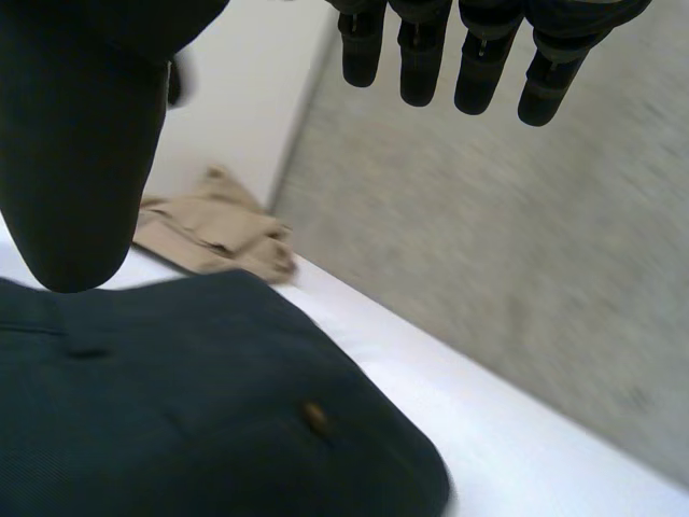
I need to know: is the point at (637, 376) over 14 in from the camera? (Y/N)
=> Y
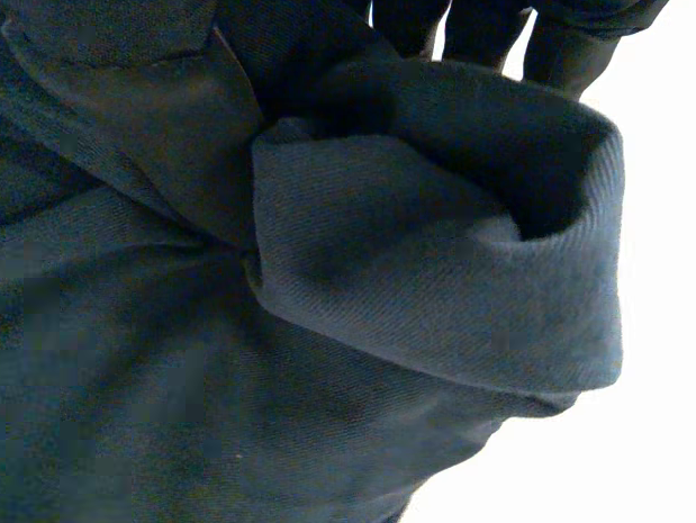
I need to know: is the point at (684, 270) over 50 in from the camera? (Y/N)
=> N
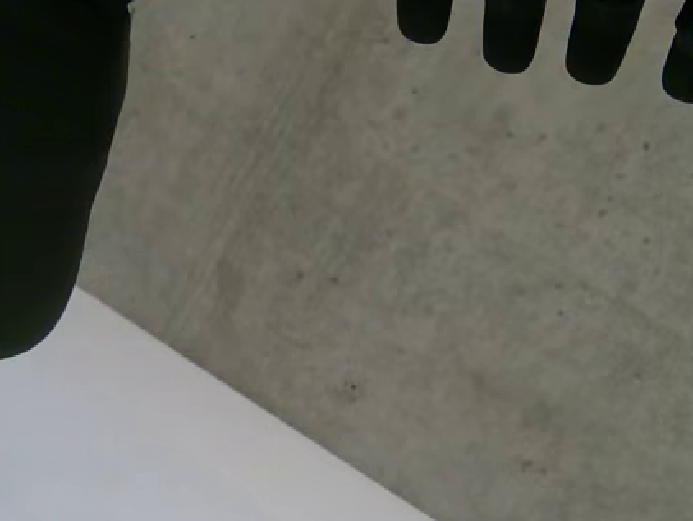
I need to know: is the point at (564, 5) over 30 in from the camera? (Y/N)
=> N
